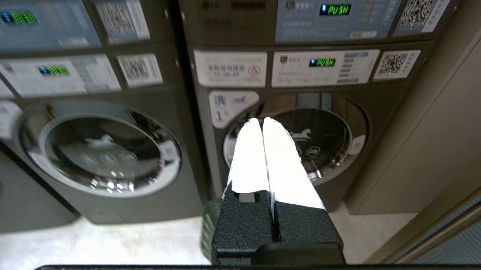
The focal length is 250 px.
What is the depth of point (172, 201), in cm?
119.4
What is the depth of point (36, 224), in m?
1.260
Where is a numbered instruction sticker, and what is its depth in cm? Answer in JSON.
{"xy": [227, 68], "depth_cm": 66.7}
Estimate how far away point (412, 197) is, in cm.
125.6
